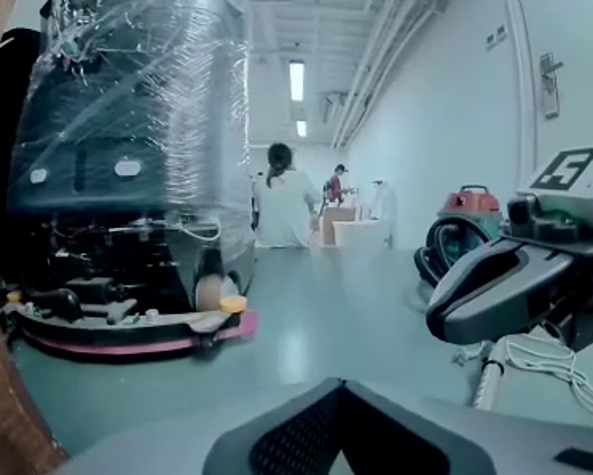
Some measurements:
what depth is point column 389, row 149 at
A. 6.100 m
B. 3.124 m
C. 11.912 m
B
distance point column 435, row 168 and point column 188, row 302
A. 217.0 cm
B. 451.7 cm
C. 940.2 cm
A
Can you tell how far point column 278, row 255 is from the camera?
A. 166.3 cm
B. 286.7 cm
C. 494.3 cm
A
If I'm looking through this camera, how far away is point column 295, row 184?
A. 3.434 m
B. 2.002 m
B
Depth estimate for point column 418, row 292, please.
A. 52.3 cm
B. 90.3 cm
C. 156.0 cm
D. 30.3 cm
B
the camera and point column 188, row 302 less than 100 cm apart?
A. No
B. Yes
B
